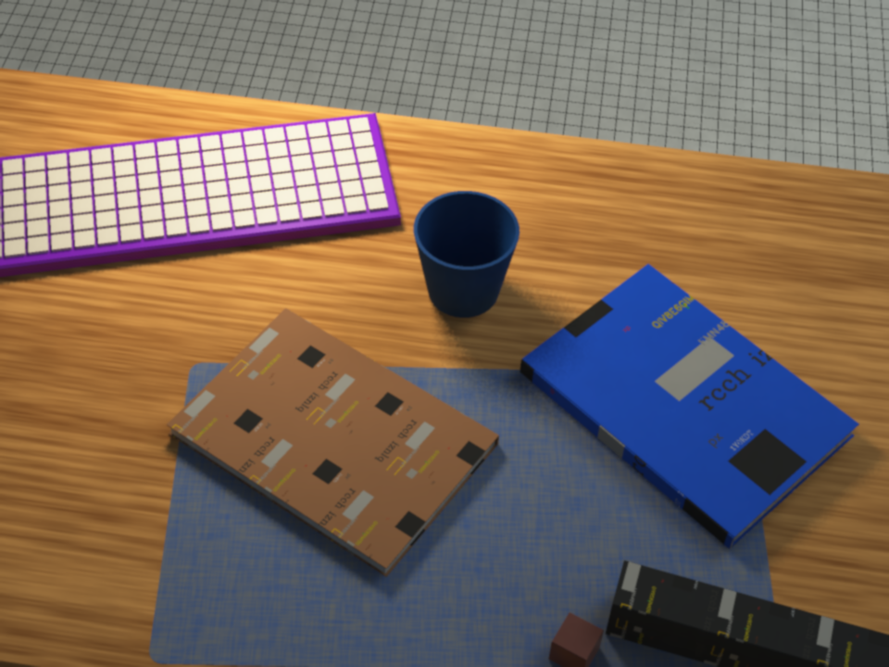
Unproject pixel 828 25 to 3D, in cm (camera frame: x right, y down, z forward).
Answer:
(61.9, -49.7, 241.7)

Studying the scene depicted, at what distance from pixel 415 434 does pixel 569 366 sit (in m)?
0.137

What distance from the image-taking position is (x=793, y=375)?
3.861 feet

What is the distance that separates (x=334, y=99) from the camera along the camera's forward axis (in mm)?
2282

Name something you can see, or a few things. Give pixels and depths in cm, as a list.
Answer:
- keyboard [193,194]: 128.2 cm
- cube [575,643]: 101.9 cm

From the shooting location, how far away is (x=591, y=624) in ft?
3.371

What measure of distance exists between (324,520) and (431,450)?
99mm

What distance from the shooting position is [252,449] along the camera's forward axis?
112.6cm

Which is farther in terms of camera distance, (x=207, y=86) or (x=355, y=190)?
(x=207, y=86)

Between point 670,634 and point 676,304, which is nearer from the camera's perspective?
point 670,634

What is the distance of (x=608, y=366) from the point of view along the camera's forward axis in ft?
3.866

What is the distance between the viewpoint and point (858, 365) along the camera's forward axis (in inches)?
47.48

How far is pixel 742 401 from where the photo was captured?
116.0 centimetres

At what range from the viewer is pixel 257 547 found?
1089 mm

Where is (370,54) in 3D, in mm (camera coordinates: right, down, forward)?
(-115, -438, 2348)

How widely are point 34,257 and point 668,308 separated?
522 millimetres

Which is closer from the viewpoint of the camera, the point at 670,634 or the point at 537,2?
the point at 670,634

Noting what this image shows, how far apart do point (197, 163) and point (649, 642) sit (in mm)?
573
